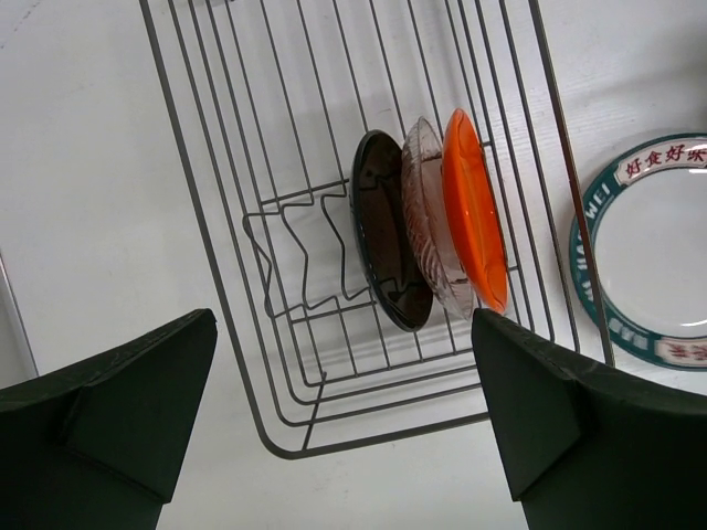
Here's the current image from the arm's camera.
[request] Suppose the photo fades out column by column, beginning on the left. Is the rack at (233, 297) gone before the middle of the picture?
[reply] yes
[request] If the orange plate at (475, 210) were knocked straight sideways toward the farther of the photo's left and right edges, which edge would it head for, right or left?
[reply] left
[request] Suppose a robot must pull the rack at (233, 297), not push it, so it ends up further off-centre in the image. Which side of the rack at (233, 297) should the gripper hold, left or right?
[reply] left
